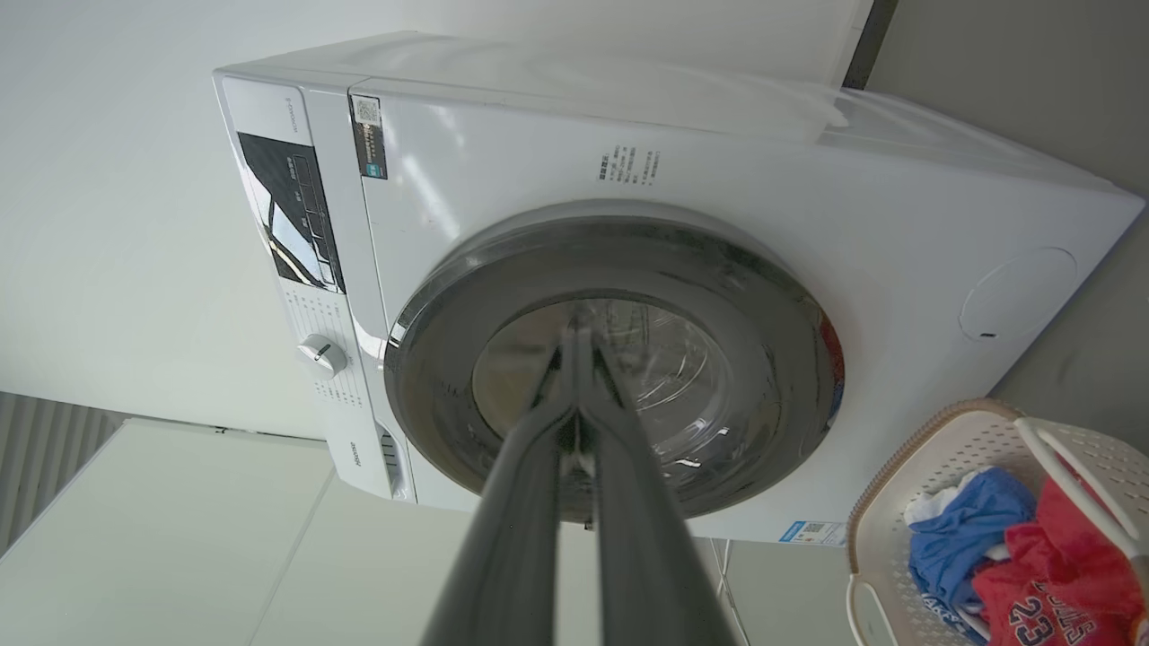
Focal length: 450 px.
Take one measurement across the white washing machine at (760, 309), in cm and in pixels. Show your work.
Real size ≈ 81.3 cm
Edges: (268, 251), (1031, 341)
Size in pixels = √((1031 − 268)² + (341 − 251)²) = 768 px
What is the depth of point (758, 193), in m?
0.372
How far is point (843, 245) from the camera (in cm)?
39.8
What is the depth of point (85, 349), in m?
1.392
